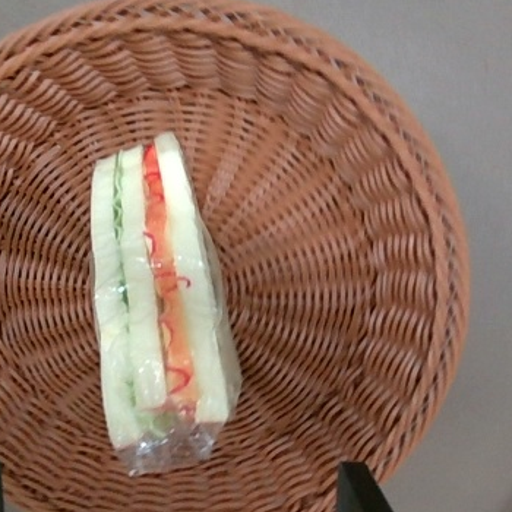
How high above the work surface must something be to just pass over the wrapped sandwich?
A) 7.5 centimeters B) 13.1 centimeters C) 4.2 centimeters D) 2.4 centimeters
B
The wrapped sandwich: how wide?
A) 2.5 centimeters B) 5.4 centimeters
B
